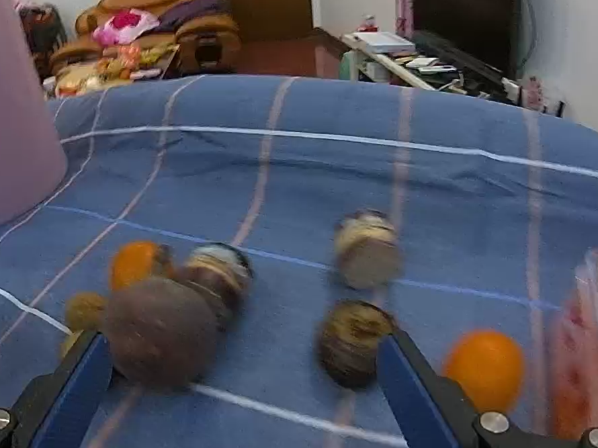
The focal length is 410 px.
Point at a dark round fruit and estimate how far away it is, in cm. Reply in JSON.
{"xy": [160, 330], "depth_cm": 15.1}
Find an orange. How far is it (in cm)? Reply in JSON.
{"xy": [485, 361], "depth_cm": 13.3}
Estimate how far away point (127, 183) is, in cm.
31.7
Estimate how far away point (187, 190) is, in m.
0.293
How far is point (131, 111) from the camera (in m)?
0.339
